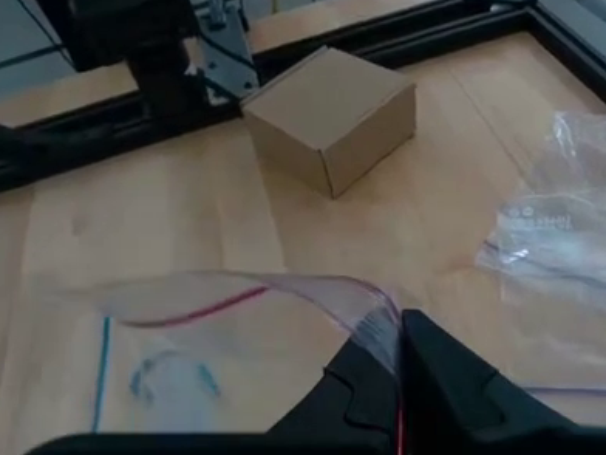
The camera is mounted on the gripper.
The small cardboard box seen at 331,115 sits 399 mm from the camera.
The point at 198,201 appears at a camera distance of 445 mm.
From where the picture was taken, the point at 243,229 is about 412 mm away.
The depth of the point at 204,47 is 555 mm.
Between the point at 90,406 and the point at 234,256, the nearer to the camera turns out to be the point at 90,406.
